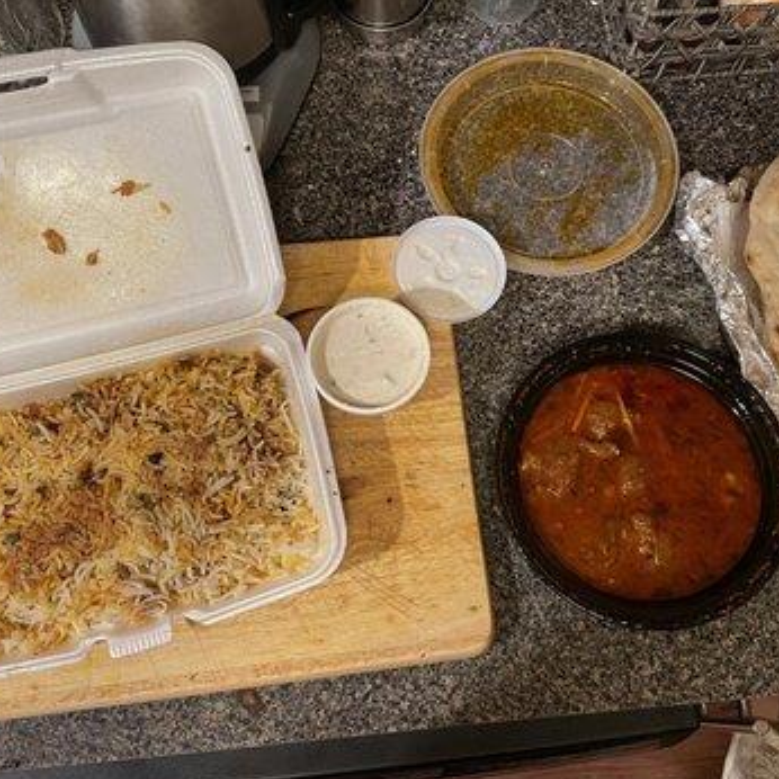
Prompt: Camera-to-black plastic bowl seen at (762, 453) range, in cm?
Response: 81.4 cm from the camera.

Prompt: What's the distance from my viewpoint to the spot at pixel (300, 181), in cm?
Response: It's roughly 87.4 cm from the lens.

Prompt: Compute the depth of the small plastic cup of white sauce seen at (368, 356) in camera coordinates. Measure in cm.
Response: 82.4 cm from the camera.

Prompt: Estimate the distance between the camera and the spot at pixel (624, 539). Measure in cm.
Response: The depth is 80.8 cm.

Prompt: Give the depth of the spot at pixel (323, 79) relative to the camera. Measure in cm.
Response: Roughly 89.2 cm.

Prompt: distance camera the spot at pixel (696, 435)
Measure in cm.
Response: The camera is 82.2 cm from the spot at pixel (696, 435).

